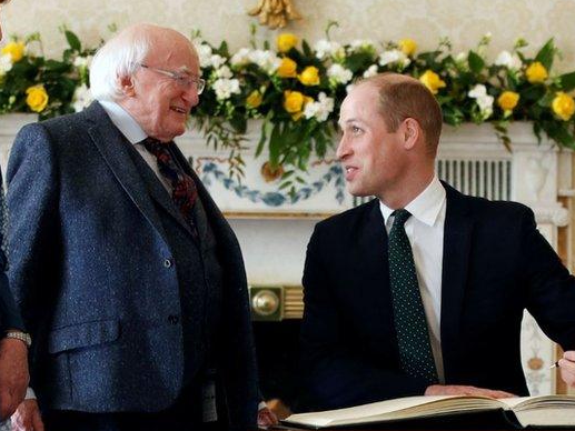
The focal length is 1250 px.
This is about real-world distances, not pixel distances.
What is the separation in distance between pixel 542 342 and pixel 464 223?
1.82 meters

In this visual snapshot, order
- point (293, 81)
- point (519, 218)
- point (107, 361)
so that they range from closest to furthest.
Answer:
point (107, 361)
point (519, 218)
point (293, 81)

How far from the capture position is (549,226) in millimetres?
4259

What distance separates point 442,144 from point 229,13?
890mm

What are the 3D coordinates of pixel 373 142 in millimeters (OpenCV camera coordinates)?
(180, -153, 2628)

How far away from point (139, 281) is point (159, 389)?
191 mm

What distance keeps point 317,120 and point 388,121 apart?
1411mm

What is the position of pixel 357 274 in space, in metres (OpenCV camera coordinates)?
(0.14, 0.12, 2.51)

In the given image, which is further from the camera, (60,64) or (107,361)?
(60,64)

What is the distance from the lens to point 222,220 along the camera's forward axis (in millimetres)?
2438

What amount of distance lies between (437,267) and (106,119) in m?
0.73

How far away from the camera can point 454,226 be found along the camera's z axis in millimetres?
2540

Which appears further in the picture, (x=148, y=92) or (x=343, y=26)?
(x=343, y=26)

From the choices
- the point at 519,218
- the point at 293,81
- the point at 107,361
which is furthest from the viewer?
the point at 293,81

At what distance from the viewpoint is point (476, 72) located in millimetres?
4215

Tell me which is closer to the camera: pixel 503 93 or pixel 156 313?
pixel 156 313

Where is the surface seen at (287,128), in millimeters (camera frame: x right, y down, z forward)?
(0, -286, 4101)

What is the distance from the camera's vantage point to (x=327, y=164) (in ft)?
13.9

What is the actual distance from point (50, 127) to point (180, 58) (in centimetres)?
29

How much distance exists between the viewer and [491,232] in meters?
2.54

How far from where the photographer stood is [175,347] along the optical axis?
216cm

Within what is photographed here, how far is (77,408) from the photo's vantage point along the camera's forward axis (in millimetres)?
2138

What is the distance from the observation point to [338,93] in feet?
13.5
